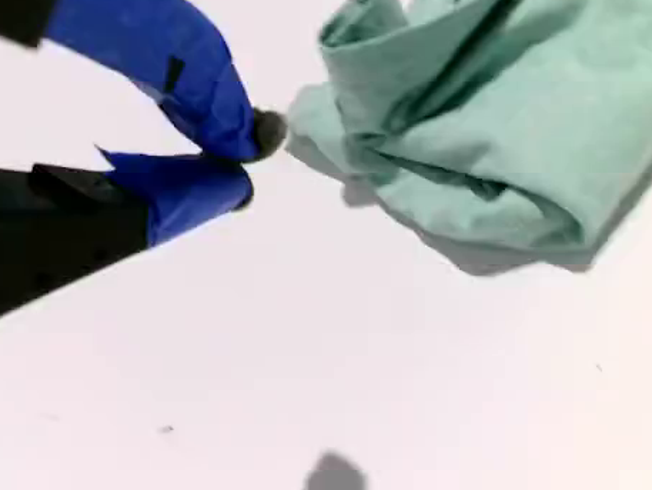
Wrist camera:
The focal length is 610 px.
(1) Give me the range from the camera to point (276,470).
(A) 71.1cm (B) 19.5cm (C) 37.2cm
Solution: B
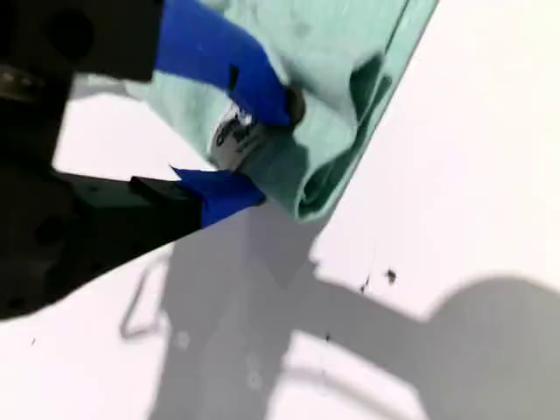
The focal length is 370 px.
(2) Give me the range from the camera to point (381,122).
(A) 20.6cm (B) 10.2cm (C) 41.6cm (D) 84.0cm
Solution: B
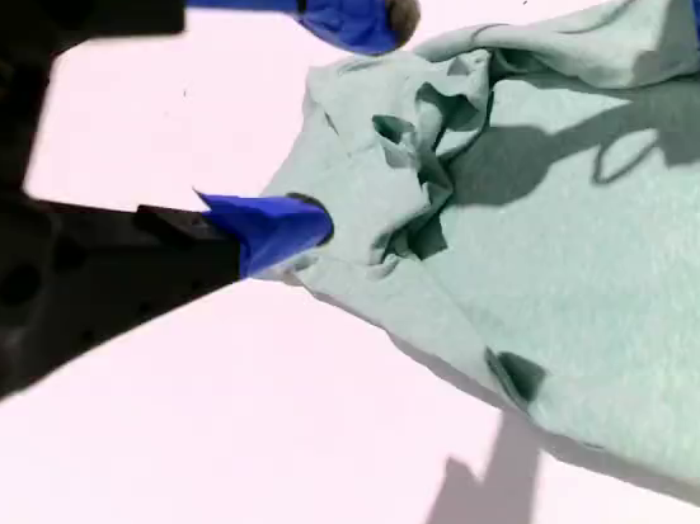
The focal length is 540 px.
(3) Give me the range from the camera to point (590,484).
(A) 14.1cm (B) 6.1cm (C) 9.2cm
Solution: A
